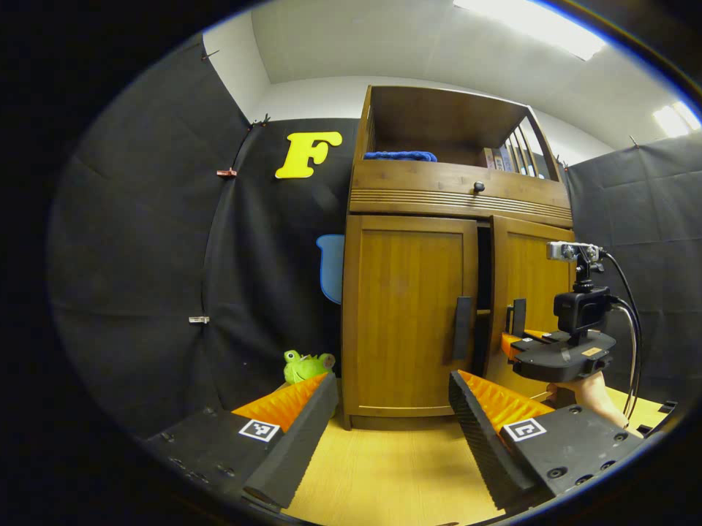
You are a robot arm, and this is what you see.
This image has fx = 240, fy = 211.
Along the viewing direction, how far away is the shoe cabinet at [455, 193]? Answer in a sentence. Along the camera's viewing axis, the shoe cabinet at [455, 193] is 18.0 inches out.
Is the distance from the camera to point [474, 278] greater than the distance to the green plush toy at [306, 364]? no
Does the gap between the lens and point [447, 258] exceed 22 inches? no
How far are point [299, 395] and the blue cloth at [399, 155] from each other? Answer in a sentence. Between point [299, 395] and the blue cloth at [399, 155], the distance is 24.0 inches.
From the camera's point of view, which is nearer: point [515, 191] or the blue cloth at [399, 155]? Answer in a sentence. Comparing how far point [515, 191] and the blue cloth at [399, 155] are from the camera, the nearer is point [515, 191].
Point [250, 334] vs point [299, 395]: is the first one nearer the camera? no
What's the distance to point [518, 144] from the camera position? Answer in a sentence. The depth at point [518, 144] is 25.7 inches.
